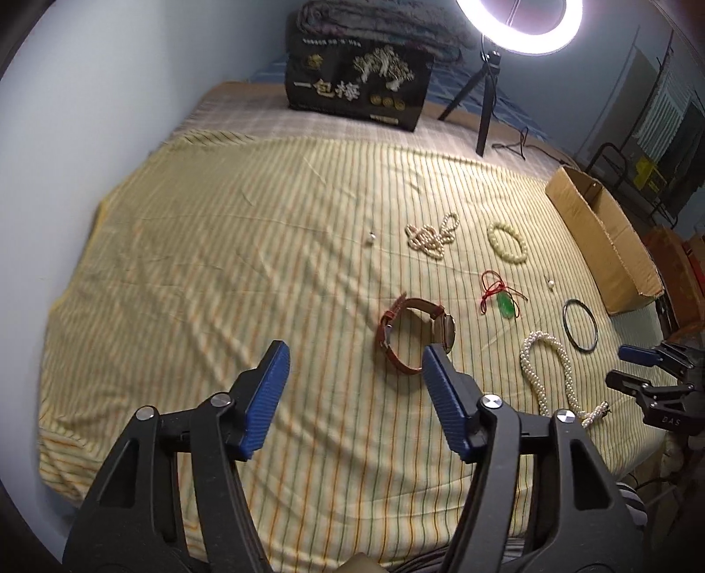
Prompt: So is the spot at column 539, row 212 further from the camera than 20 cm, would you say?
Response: yes

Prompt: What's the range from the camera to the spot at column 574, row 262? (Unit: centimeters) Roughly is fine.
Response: 29 cm

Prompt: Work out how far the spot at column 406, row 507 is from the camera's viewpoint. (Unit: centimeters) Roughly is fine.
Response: 14 cm

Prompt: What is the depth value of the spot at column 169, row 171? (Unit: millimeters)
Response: 273 mm

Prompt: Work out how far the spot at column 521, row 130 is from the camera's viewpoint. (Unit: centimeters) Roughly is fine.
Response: 61 cm

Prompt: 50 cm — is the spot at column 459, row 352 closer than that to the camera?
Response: yes

